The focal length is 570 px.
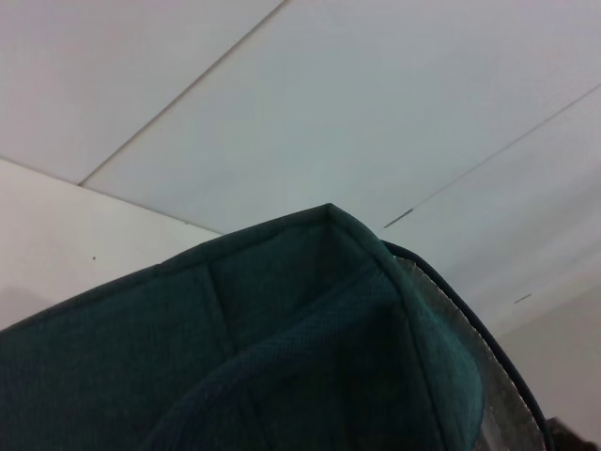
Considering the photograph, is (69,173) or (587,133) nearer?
(69,173)

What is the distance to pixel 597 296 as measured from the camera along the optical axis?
1.507 m

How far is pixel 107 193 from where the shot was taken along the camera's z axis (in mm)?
471

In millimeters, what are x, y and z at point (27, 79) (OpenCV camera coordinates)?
(-163, -91, 354)

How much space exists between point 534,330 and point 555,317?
0.064m

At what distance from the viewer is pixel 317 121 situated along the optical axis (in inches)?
19.20

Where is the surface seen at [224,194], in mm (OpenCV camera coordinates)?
(-65, -31, 530)

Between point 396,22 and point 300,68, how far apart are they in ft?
0.254

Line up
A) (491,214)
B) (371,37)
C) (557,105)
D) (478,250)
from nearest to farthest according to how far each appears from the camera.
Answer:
1. (371,37)
2. (557,105)
3. (491,214)
4. (478,250)

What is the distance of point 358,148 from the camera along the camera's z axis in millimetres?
545

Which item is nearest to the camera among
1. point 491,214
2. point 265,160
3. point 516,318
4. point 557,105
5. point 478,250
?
point 265,160

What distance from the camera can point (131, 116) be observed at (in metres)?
0.410

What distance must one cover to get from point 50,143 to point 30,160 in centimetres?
2.2

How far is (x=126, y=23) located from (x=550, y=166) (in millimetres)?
585

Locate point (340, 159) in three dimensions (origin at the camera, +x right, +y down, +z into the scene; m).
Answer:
(0.044, -0.066, 0.549)

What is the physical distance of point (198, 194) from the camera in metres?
0.516

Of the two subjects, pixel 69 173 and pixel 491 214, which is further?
pixel 491 214

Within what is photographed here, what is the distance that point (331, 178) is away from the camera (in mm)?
574

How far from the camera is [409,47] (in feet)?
1.481

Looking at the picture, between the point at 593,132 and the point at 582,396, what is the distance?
1039 millimetres

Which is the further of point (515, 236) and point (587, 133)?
point (515, 236)

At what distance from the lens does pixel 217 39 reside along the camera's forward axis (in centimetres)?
38.0

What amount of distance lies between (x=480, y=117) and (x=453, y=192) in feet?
0.459
